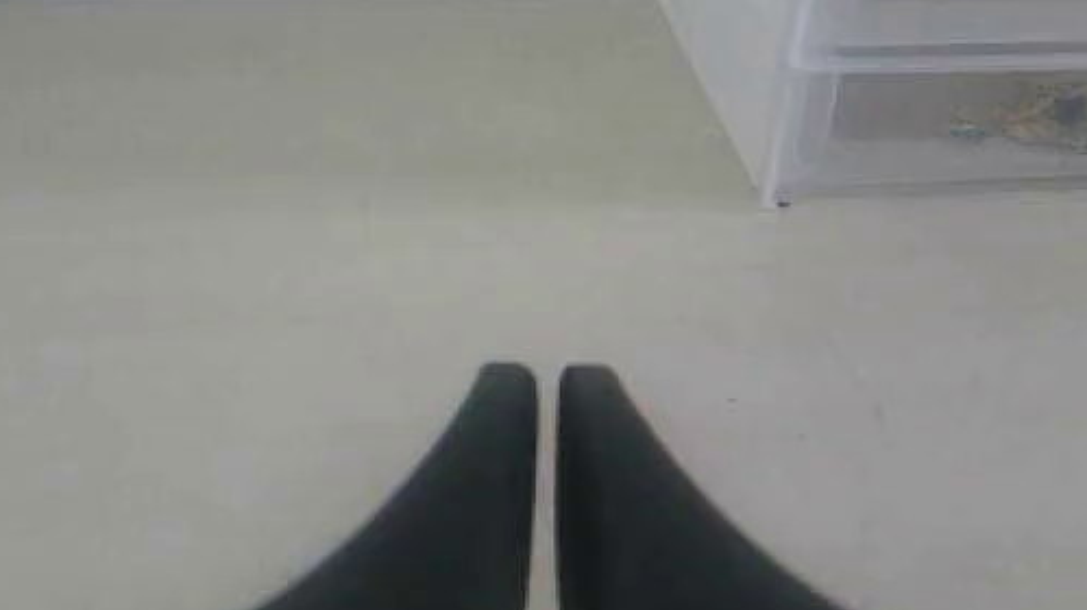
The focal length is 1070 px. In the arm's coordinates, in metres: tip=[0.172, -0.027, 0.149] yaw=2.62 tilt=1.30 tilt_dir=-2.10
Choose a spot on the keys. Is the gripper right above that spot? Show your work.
Keys: pixel (1046, 116)
Spot straight below the gripper: below the picture
Error right in the picture: about 0.222 m
Error up in the picture: about 0.338 m
Picture right, in the arm's axes = (cos(yaw), sin(yaw)) = (cos(2.62), sin(2.62)) = (-0.867, 0.498)
Picture up, in the arm's axes = (-sin(yaw), cos(yaw)) = (-0.498, -0.867)
Move = error right * picture right + error up * picture up = 0.222 * (-0.867, 0.498) + 0.338 * (-0.498, -0.867) = (-0.361, -0.182) m
Goal = tip + move = (0.172, -0.027) + (-0.361, -0.182) = (-0.189, -0.209) m
Length of the move = sqrt((-0.361)^2 + (-0.182)^2) = 0.404 m
Lined up (within 0.02 m)? 0.404 >= 0.02, so no
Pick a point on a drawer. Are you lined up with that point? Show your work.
Drawer: pixel (915, 133)
Spot straight below the gripper: below the picture
Error right in the picture: about 0.164 m
Error up in the picture: about 0.332 m
Picture right, in the arm's axes = (cos(yaw), sin(yaw)) = (cos(2.62), sin(2.62)) = (-0.867, 0.498)
Picture up, in the arm's axes = (-sin(yaw), cos(yaw)) = (-0.498, -0.867)
Move = error right * picture right + error up * picture up = 0.164 * (-0.867, 0.498) + 0.332 * (-0.498, -0.867) = (-0.308, -0.206) m
Goal = tip + move = (0.172, -0.027) + (-0.308, -0.206) = (-0.136, -0.233) m
Length of the move = sqrt((-0.308)^2 + (-0.206)^2) = 0.371 m
Lined up (within 0.02 m)? 0.371 >= 0.02, so no
